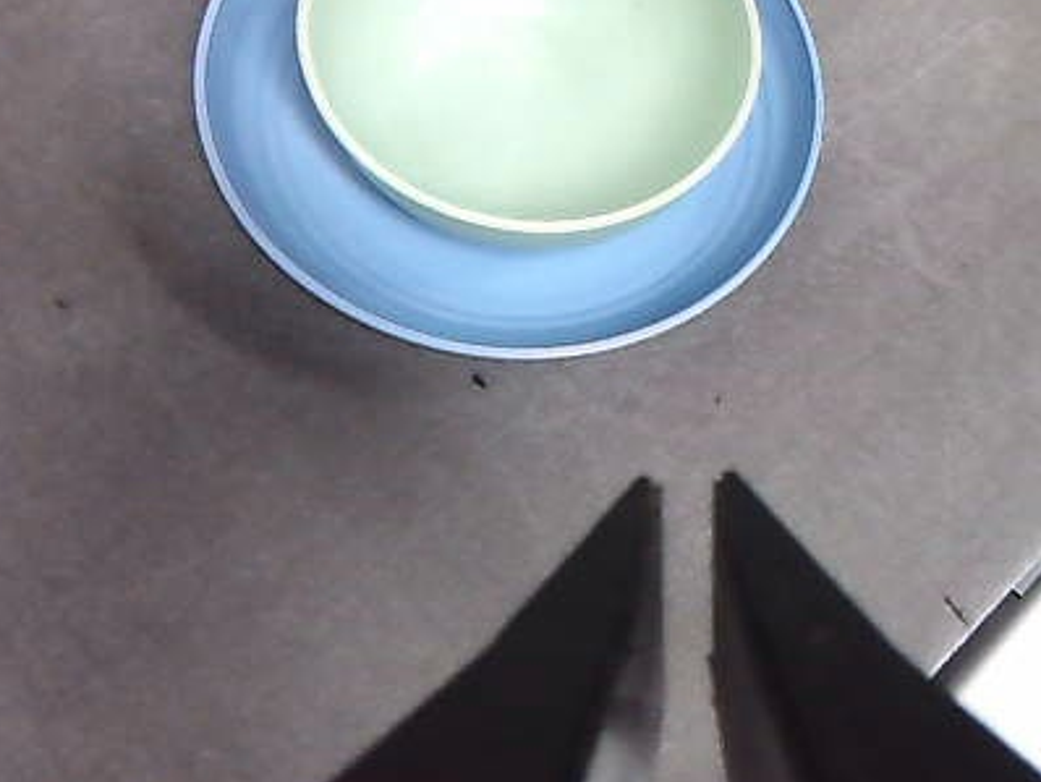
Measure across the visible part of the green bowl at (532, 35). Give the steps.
Physical size ≈ 14.1 cm
Edge pixels: (299, 41), (759, 41)
Size in the image = 759 − 299 = 460 px
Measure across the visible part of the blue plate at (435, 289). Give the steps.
Physical size ≈ 19.5 cm
Edge pixels: (197, 95), (819, 95)
Size in the image = 819 − 197 = 622 px
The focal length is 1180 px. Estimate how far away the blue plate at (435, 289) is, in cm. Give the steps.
Depth = focal length × physical size / size in the image = 1180 × 19.5 / 622 = 37.0 cm
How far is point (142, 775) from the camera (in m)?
0.305
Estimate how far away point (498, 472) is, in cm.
35.5
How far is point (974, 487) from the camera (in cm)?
37.5
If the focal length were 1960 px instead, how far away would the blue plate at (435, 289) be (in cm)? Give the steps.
Depth = focal length × physical size / size in the image = 1960 × 19.5 / 622 = 61.4 cm
